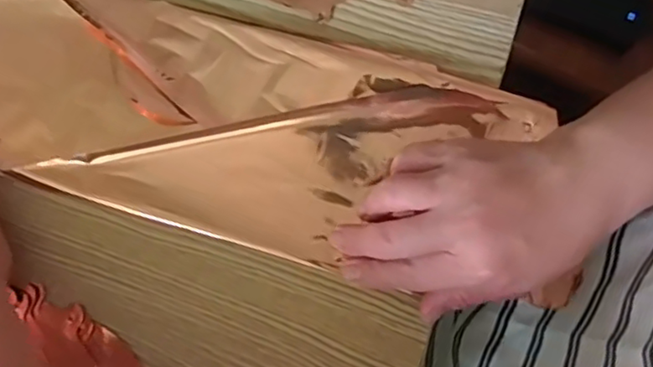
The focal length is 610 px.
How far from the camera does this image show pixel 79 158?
1.181 feet

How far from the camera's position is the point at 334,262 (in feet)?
1.155

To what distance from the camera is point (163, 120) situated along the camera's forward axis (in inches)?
14.39

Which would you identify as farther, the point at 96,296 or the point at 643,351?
the point at 96,296

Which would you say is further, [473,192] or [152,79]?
[152,79]

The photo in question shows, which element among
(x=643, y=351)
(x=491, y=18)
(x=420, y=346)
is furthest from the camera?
(x=491, y=18)

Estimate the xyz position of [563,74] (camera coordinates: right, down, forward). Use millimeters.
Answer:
(290, -135, 744)

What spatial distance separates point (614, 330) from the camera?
0.317 metres

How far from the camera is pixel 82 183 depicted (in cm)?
36.0

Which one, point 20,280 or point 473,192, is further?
point 20,280

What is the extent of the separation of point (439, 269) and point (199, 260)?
137mm

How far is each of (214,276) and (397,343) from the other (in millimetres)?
110

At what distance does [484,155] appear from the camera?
31.1cm

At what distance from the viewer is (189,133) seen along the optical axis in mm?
364

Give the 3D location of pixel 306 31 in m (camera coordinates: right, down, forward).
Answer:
(-0.013, -0.097, 0.382)

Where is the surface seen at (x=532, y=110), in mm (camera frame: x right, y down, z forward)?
(125, -45, 369)

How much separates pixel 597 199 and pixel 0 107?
1.136ft

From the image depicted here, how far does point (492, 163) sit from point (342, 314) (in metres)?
0.120

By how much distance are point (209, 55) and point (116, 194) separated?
0.333 feet

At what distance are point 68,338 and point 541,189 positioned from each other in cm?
26.4

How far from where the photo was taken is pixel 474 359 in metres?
0.402

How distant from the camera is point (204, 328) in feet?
1.147

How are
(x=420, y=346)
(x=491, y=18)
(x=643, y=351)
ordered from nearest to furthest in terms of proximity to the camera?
(x=643, y=351) → (x=420, y=346) → (x=491, y=18)
